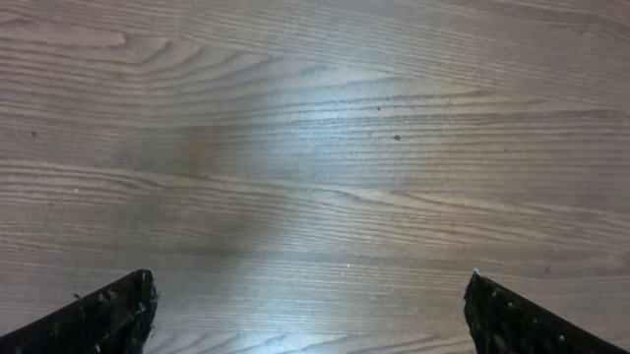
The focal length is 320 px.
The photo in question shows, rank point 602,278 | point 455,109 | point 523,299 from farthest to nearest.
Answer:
point 602,278, point 455,109, point 523,299

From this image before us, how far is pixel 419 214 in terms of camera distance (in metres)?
0.351

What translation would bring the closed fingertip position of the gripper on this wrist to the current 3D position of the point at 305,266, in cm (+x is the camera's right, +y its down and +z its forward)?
(-1.0, 6.1, 24.1)

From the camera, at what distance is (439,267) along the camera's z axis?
361 mm

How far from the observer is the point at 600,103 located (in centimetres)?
37.3

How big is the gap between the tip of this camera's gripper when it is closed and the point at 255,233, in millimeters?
238

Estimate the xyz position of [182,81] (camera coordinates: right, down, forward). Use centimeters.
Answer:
(-12.5, -9.0, 29.9)

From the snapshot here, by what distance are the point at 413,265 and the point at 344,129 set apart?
0.171 meters

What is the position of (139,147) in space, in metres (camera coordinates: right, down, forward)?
(-0.166, -0.029, 0.299)

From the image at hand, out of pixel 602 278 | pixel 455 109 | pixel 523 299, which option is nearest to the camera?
pixel 523 299

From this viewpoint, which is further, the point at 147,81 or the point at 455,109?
the point at 455,109

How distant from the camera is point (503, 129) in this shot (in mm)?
357

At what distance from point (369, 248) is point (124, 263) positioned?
0.246 metres

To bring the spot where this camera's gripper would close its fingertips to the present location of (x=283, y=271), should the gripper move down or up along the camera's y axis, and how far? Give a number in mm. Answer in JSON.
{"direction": "down", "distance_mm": 65}

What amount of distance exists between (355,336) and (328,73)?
285mm

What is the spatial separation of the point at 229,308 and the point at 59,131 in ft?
0.760

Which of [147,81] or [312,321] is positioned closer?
[147,81]

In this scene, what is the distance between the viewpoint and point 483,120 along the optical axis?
352mm

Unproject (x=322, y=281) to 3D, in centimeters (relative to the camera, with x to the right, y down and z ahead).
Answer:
(0.7, 11.1, 34.1)

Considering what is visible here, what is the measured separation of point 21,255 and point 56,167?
0.289ft

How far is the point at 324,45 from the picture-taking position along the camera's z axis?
1.038ft

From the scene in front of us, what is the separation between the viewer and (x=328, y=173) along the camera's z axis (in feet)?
1.083

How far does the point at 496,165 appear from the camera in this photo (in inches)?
14.17

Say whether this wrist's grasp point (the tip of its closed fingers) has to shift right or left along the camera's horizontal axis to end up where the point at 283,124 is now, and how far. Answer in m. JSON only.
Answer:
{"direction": "left", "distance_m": 0.032}

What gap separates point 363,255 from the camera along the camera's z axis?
34.5 centimetres

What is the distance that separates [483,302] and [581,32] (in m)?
0.424

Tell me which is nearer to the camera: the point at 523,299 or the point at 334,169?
the point at 523,299
